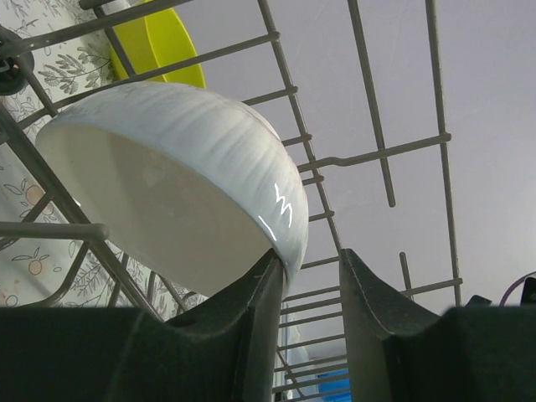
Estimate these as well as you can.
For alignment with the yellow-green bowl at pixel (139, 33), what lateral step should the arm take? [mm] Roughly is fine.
143 millimetres left
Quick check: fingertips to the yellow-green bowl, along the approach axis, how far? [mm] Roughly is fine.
210 millimetres
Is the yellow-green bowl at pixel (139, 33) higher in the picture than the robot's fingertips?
yes
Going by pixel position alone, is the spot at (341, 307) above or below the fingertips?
below
